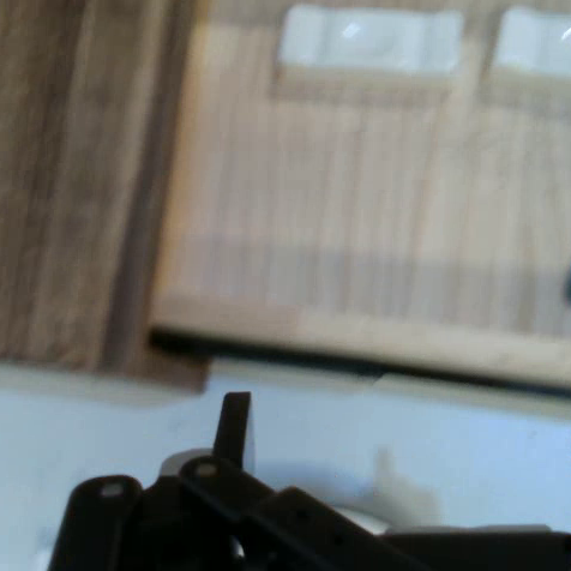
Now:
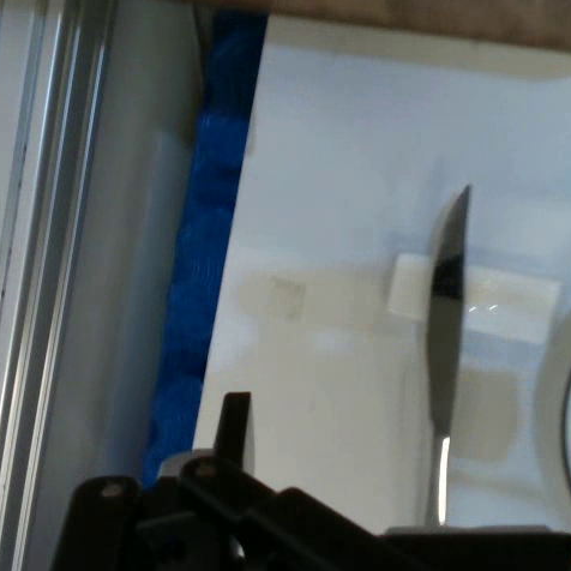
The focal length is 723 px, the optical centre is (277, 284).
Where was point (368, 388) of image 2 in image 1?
out of view
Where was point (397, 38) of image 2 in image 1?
[40, 377]
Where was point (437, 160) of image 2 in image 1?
[70, 471]
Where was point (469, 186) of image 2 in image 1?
hidden
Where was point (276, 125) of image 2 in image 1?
out of view
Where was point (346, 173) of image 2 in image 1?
[1, 484]
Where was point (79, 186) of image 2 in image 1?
out of view
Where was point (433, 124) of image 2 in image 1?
[67, 442]
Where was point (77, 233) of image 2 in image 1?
out of view
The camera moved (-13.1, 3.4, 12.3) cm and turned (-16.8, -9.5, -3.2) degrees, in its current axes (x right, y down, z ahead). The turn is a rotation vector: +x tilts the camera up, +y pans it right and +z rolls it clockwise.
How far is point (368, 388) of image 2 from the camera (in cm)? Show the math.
Match in image 1: out of view, so can't triangulate
Estimated depth ~ 37.2 cm
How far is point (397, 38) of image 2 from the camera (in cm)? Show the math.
Match in image 1: (40, 377)
Lens distortion: small
With the camera's turn undone = (40, 377) rotated by (16.8, 9.5, 3.2) degrees = (168, 154)
Shift in x = 168 - 397 = -229 px
Pixels from centre = 168 - 277 = -109 px
Depth = (focal length * move right - pixels from centre * move ahead) / shift = (723 * (-13.1) - (-109) * 12.3) / (-229) = (-9471.3 - (-1340.7)) / (-229) = -8130.6 / (-229) = 35.5 cm
